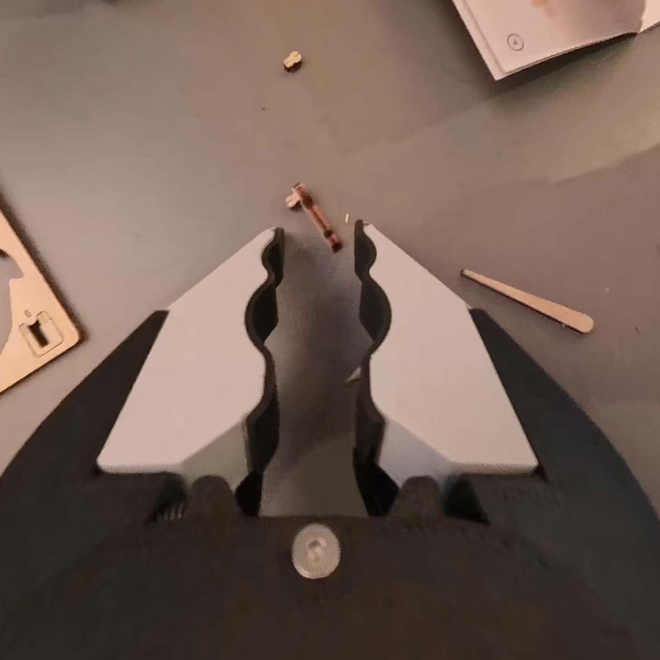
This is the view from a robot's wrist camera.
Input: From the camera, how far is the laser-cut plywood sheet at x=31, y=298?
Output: 5.8 inches
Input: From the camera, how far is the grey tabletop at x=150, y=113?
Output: 5.9 inches
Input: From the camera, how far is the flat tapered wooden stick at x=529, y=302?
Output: 6.3 inches
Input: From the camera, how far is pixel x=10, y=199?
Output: 5.8 inches
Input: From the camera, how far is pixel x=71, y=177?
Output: 5.9 inches
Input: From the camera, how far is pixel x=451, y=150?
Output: 6.3 inches
